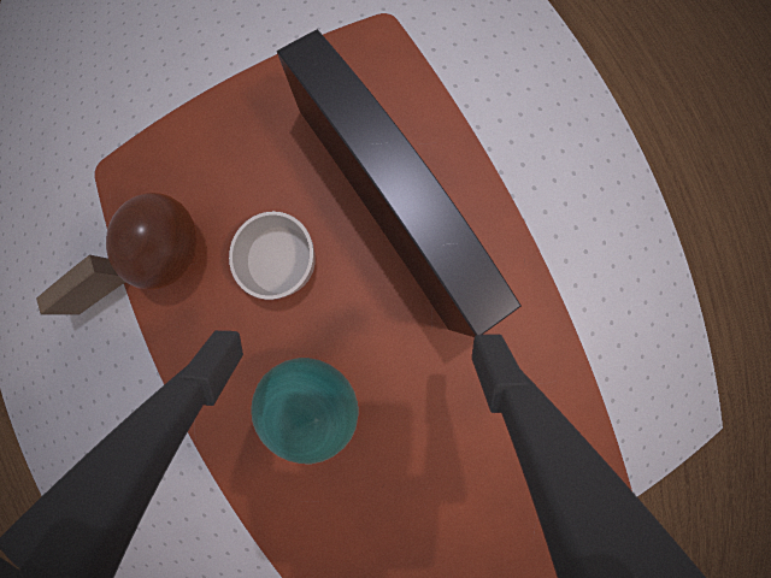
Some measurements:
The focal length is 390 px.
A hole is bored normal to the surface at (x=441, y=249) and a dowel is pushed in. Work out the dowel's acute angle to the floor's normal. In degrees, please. 0
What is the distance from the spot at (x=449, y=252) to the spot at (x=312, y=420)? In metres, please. 0.097
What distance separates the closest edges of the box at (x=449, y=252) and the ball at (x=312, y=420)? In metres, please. 0.061
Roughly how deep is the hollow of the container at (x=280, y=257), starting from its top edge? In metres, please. 0.021
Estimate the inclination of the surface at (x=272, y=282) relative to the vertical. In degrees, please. 90
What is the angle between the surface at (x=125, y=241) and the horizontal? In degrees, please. 9
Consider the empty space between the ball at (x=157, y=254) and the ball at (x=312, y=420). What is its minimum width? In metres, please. 0.076
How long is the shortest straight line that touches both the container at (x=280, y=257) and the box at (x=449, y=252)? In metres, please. 0.036
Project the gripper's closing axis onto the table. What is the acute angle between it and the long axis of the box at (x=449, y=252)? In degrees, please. 56
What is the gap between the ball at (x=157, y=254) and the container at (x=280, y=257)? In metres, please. 0.023
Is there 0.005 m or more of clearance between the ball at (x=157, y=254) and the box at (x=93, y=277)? yes
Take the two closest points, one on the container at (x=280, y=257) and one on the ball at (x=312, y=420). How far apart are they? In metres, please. 0.033
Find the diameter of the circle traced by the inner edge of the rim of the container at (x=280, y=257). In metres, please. 0.044
